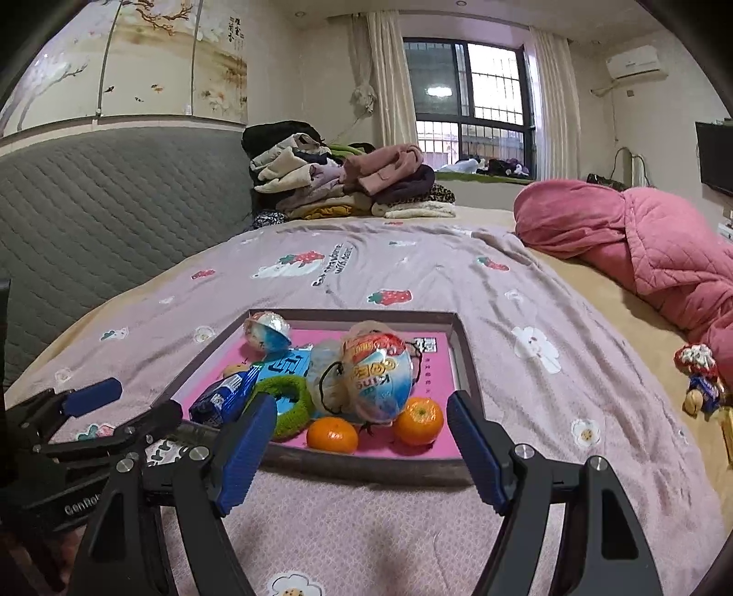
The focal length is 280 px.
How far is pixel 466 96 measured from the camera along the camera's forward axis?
2.437 m

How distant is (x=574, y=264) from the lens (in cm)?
60.2

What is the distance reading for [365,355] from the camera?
20.6 centimetres

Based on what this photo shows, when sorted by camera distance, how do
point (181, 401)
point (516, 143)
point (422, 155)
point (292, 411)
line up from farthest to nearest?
point (516, 143) → point (422, 155) → point (181, 401) → point (292, 411)

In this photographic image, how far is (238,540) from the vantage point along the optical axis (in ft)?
0.448

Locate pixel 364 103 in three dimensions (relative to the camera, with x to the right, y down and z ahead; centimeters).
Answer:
(1.2, -207.7, 210.5)

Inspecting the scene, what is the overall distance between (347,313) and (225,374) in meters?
0.183

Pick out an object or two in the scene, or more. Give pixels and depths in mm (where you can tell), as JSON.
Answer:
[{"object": "big foil egg", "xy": [378, 376], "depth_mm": 196}, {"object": "pink quilt", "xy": [642, 239]}]

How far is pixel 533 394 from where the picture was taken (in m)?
0.244

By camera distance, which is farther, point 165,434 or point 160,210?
point 160,210

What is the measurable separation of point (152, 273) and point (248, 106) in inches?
60.88

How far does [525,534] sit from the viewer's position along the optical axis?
0.043m

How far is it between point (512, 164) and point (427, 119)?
45.31 inches

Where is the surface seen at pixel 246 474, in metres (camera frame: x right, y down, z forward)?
(-0.039, 0.051, 0.078)

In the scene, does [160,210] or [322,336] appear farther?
[160,210]

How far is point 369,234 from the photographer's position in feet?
2.747

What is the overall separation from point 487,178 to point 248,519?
3.039m

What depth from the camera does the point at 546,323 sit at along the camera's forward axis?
0.358 meters
